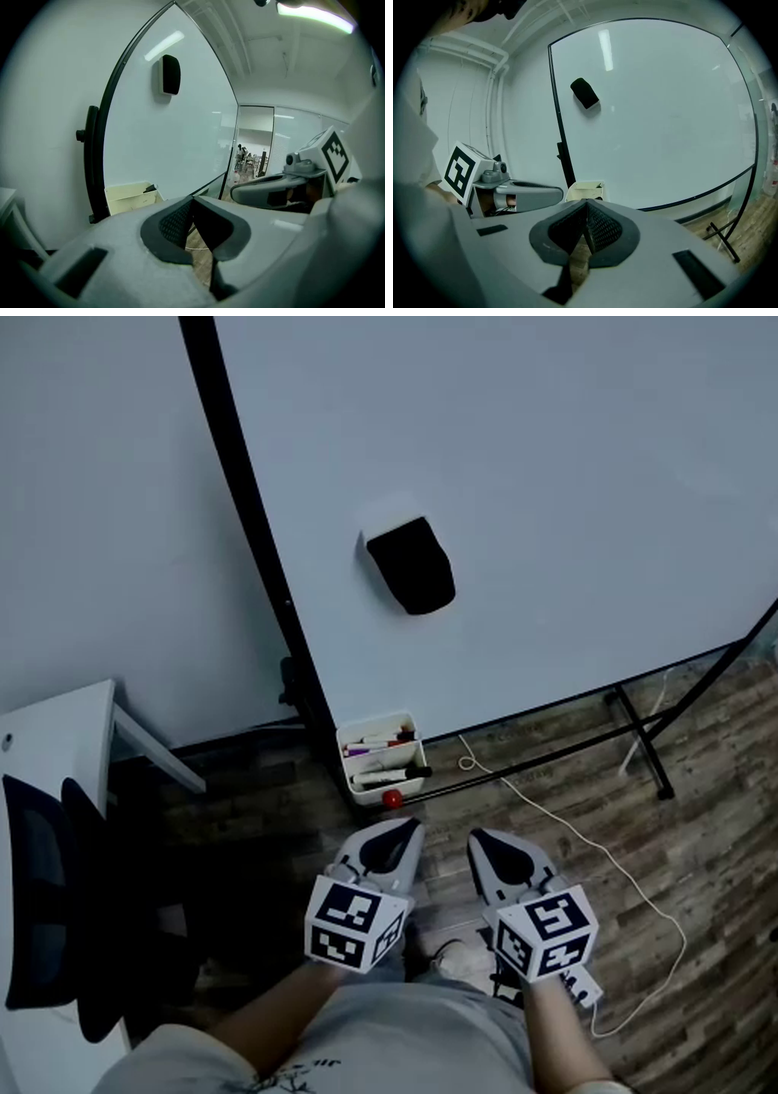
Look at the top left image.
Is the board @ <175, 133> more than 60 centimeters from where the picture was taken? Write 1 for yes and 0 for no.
0
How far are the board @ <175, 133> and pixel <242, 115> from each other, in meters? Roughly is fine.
Best guess: 2.73 meters.
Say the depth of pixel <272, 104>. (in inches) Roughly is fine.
The depth is 66 inches.
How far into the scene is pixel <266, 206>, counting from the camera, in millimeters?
Its depth is about 86 millimeters.
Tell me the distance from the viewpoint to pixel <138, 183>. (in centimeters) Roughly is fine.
23 centimeters, roughly.
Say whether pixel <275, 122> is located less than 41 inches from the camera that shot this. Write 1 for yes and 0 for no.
0
